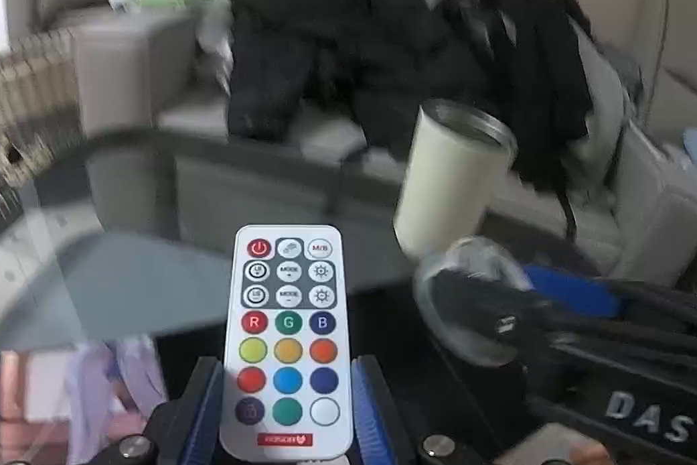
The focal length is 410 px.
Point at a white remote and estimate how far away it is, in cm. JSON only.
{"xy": [288, 340], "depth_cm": 12.6}
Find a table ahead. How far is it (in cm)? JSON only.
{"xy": [117, 240], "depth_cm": 34.7}
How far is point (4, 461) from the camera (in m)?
0.18
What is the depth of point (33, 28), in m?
0.96
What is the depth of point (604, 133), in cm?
62.7
